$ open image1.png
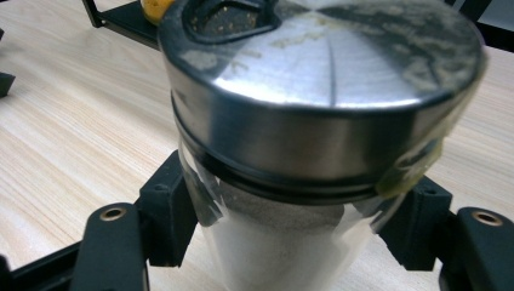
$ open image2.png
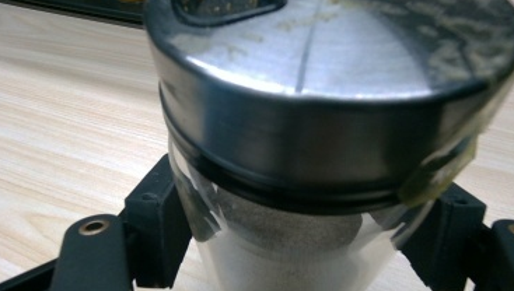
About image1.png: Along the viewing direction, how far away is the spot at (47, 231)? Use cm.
The depth of the spot at (47, 231) is 17.6 cm.

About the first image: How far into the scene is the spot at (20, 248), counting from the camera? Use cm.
Relative to the camera, the spot at (20, 248) sits at a depth of 16.8 cm.

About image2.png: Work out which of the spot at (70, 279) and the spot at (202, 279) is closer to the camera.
Between the spot at (70, 279) and the spot at (202, 279), the one more in the foreground is the spot at (70, 279).

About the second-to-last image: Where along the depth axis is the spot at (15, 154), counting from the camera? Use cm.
The spot at (15, 154) is at a depth of 21.8 cm.

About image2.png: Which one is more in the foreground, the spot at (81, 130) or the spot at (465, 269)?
Looking at the spot at (81, 130) and the spot at (465, 269), the camera sits closer to the spot at (465, 269).

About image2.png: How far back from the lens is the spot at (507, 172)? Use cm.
In camera coordinates, the spot at (507, 172) has a depth of 20.0 cm.

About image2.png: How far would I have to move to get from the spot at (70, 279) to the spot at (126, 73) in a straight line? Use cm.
distance from the spot at (70, 279) to the spot at (126, 73) is roughly 26.1 cm

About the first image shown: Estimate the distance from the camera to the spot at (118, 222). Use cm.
The distance between the lens and the spot at (118, 222) is 6.2 cm.

